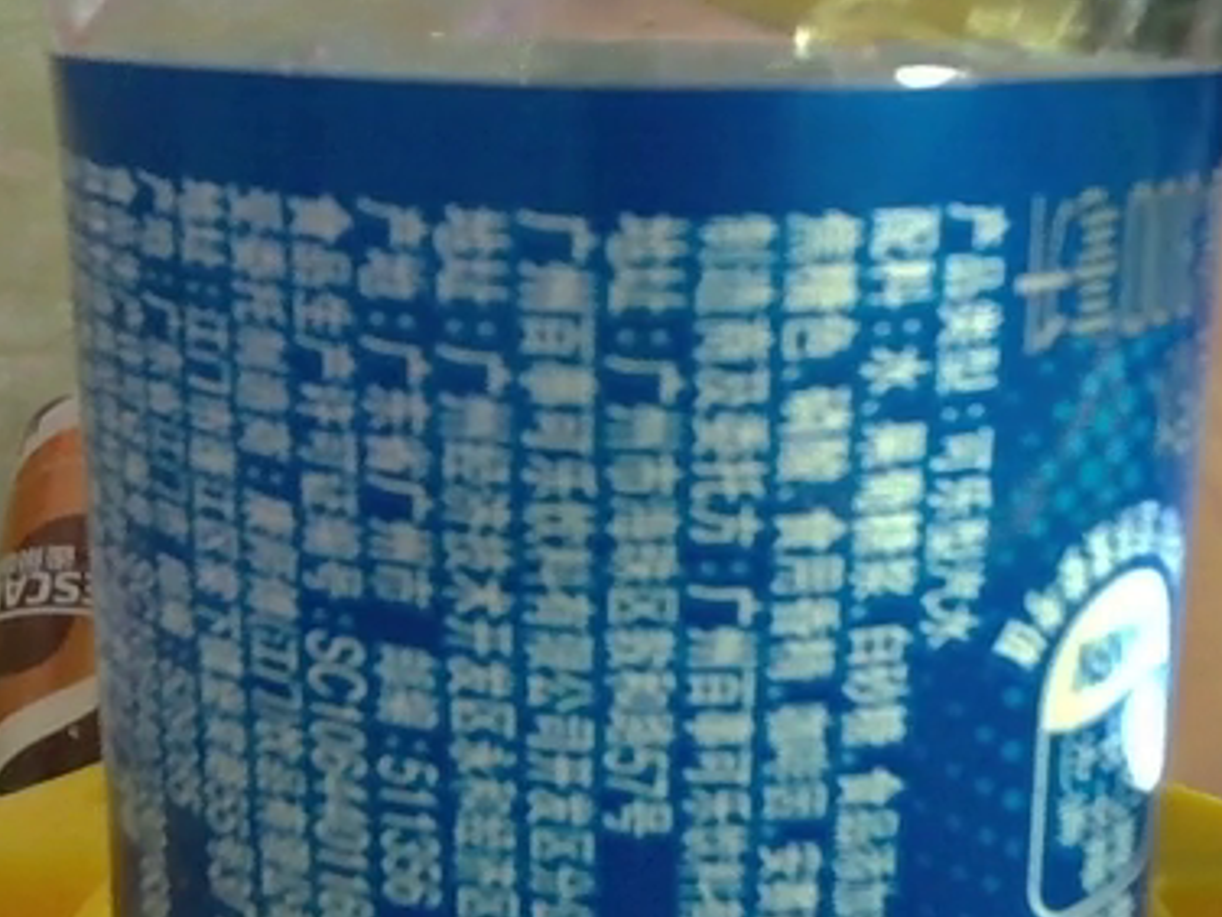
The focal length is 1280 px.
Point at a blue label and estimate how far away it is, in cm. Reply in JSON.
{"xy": [638, 502], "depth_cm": 4.6}
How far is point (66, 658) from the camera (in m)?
0.366
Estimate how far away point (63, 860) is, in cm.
6.9
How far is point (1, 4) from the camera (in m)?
0.588
